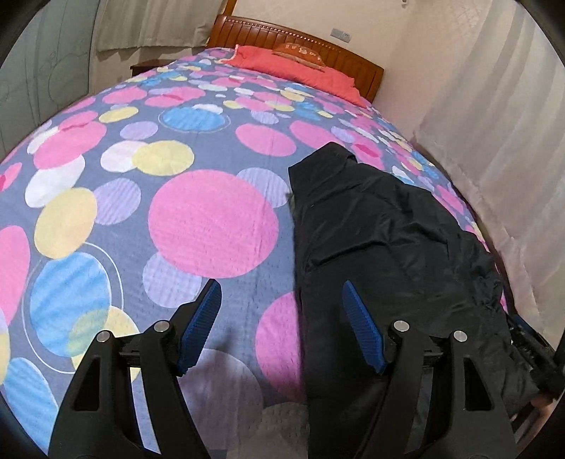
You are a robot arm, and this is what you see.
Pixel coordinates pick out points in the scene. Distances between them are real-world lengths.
**Checking: how far is the spot at column 291, row 284 from the spot at column 121, row 309? Use a full sentence.**
From the spot at column 291, row 284 to the spot at column 121, row 309 it is 179 mm.

**How far would I have to move to get from the spot at column 218, row 261 to the spot at column 303, row 171 in a straight line? Use a full sentence.**
Taking depth into account, the spot at column 218, row 261 and the spot at column 303, row 171 are 159 mm apart.

**What is the depth value of the spot at column 121, row 309? Use a full sentence.**
The distance from the camera to the spot at column 121, row 309 is 145 mm.

